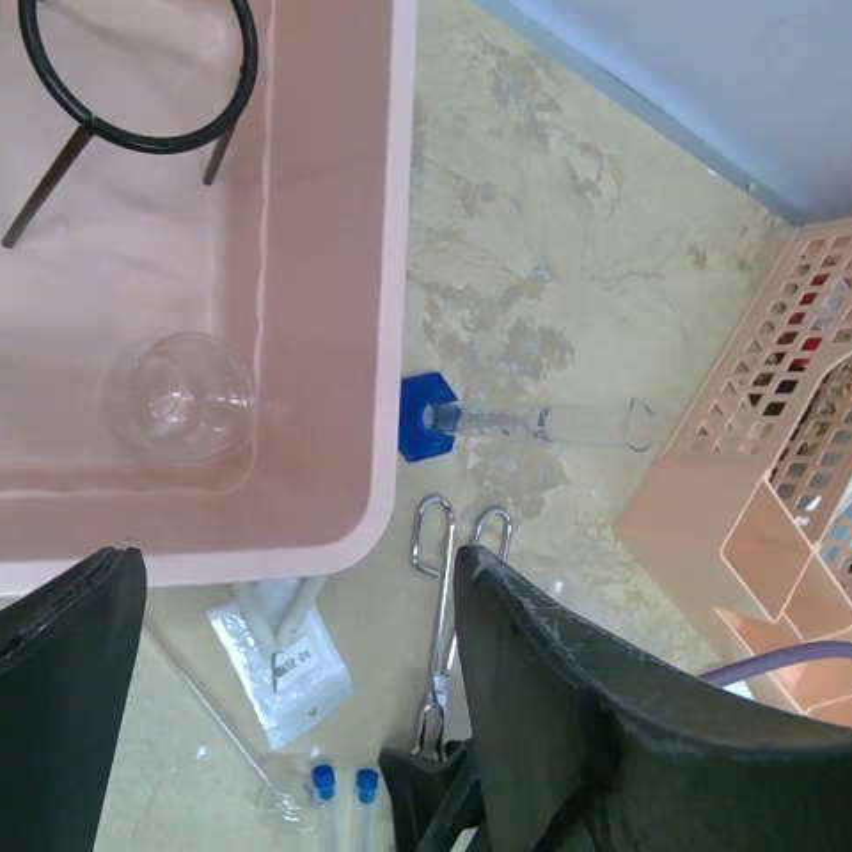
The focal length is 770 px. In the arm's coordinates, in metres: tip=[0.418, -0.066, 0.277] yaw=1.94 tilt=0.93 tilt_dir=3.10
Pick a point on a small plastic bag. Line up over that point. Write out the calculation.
Small plastic bag: pixel (311, 673)
Spot straight below the gripper: (68, 480)
Offset right in the picture: about 0.136 m
Offset up in the picture: about -0.116 m
Picture right, in the arm's axes = (cos(yaw), sin(yaw)) = (cos(1.94), sin(1.94)) = (-0.361, 0.933)
Picture up, in the arm's axes = (-sin(yaw), cos(yaw)) = (-0.933, -0.361)
Move = offset right * picture right + offset up * picture up = 0.136 * (-0.361, 0.933) + (-0.116) * (-0.933, -0.361) = (0.059, 0.169) m
Goal = tip + move = (0.418, -0.066) + (0.059, 0.169) = (0.477, 0.103) m
Distance to move = sqrt(0.059^2 + 0.169^2) = 0.179 m
Already lined up (within 0.02 m)? 0.179 >= 0.02, so no
